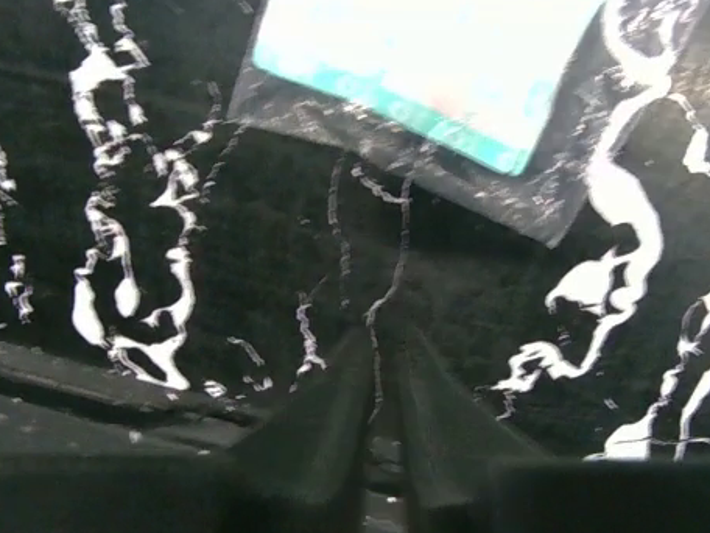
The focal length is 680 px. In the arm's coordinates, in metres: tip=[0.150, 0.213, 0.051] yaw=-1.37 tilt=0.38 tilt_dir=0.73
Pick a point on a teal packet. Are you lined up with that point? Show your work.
Teal packet: pixel (430, 61)
Where the gripper would land: (413, 244)
Gap right in the picture ≈ 0.004 m
Gap up in the picture ≈ 0.051 m
Picture right, in the arm's axes = (cos(yaw), sin(yaw)) = (cos(-1.37), sin(-1.37)) = (0.199, -0.980)
Picture up, in the arm's axes = (-sin(yaw), cos(yaw)) = (0.980, 0.199)
Move = gap right * picture right + gap up * picture up = 0.004 * (0.199, -0.980) + 0.051 * (0.980, 0.199) = (0.051, 0.006) m
New position = tip + move = (0.150, 0.213) + (0.051, 0.006) = (0.201, 0.219) m
Distance to move = sqrt(0.051^2 + 0.006^2) = 0.051 m
Lined up (within 0.02 m)? 0.051 >= 0.02, so no
